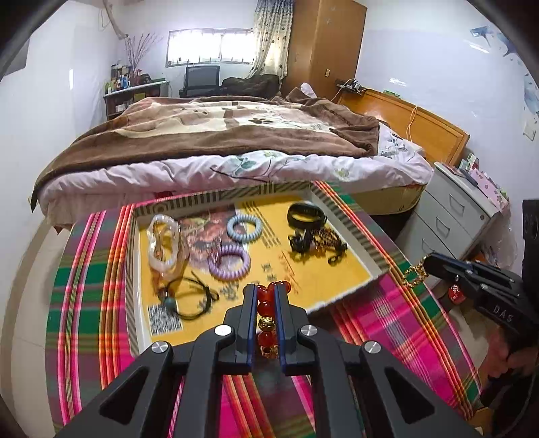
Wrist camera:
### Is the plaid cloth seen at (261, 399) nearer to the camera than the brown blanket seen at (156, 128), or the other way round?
plaid cloth

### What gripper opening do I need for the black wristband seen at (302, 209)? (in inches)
2.7

